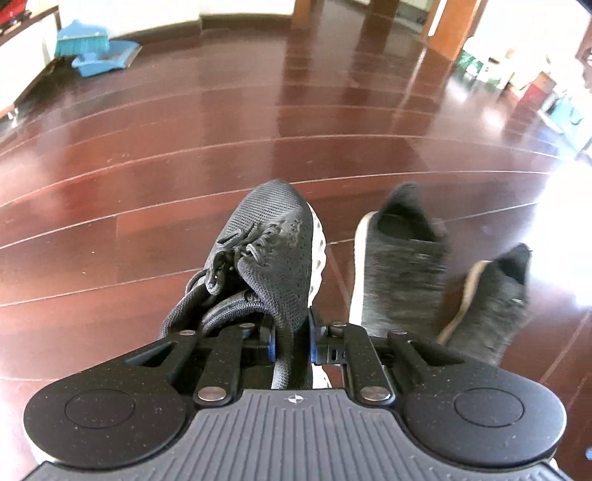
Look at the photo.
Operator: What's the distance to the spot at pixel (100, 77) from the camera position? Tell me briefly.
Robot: 0.582 m.
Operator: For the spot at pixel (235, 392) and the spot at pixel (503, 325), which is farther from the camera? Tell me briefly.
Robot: The spot at pixel (503, 325) sits farther back.
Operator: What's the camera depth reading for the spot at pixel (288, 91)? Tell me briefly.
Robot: It's about 0.586 m away.
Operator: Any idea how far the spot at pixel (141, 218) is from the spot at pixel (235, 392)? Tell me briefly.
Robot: I'd say 0.367 m.
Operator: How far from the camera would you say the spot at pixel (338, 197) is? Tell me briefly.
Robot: I'd say 0.424 m.
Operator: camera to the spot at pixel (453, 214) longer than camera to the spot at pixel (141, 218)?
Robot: Yes.
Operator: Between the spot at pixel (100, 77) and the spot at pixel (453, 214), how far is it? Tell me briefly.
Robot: Roughly 1.051 m.
